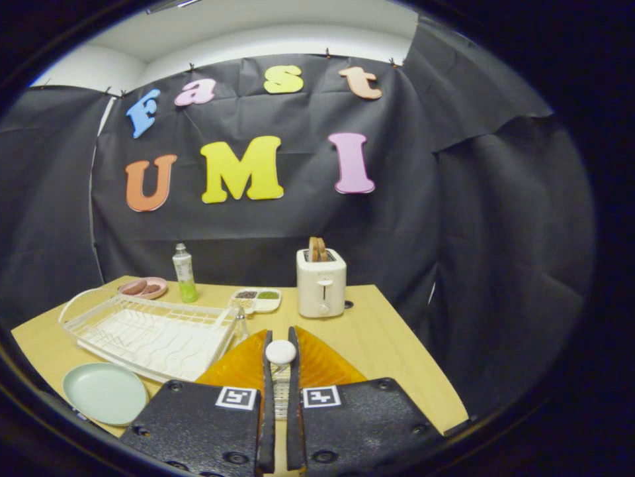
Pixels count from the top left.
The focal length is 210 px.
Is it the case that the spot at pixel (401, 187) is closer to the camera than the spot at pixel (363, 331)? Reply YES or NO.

NO

